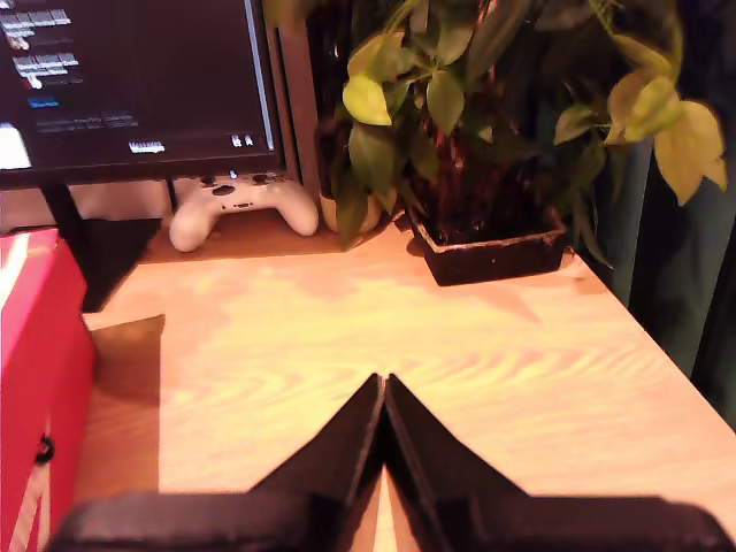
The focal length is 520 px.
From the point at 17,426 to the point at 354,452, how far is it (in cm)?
24.0

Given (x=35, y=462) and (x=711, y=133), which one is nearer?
(x=35, y=462)

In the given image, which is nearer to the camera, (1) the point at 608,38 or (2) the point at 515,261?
(1) the point at 608,38

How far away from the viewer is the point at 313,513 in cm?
5.7

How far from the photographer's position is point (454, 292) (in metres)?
0.464

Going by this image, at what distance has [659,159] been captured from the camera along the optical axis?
14.78 inches

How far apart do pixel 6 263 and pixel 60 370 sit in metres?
0.081

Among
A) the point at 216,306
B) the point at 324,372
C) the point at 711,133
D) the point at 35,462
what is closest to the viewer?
the point at 35,462

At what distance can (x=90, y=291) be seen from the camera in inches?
19.98

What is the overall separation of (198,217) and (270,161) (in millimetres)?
162

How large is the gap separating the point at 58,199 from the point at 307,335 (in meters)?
0.340

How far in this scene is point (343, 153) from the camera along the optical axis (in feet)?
1.615

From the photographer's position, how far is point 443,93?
1.230ft

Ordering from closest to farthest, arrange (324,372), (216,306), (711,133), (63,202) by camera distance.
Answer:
(711,133) < (324,372) < (216,306) < (63,202)

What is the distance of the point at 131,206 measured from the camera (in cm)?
63.5

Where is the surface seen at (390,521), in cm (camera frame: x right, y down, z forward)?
(0.9, 13.5, 28.7)

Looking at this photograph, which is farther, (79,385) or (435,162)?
(435,162)

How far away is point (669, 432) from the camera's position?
322mm

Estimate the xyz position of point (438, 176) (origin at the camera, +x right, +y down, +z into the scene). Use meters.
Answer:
(0.060, -0.094, 0.492)

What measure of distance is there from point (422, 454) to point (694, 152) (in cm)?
33.8

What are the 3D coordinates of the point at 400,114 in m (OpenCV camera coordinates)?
(0.021, -0.129, 0.419)

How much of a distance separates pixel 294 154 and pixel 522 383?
1.178 ft

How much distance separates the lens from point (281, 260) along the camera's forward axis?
1.754ft
